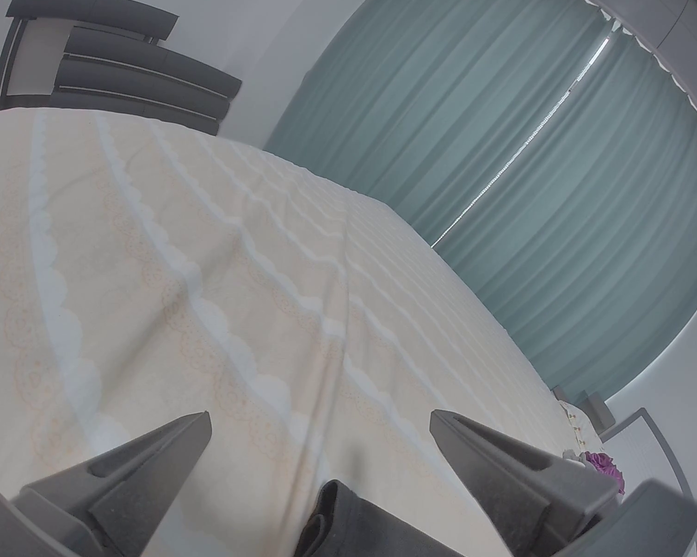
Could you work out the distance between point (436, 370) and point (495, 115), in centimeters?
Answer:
163.4 centimeters.
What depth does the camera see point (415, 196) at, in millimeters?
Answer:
1464 millimeters.
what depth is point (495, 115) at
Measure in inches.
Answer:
46.7 inches.
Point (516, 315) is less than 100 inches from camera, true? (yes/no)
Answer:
Yes.
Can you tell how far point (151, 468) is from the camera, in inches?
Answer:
1.6 inches.
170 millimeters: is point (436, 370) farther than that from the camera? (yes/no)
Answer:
Yes.
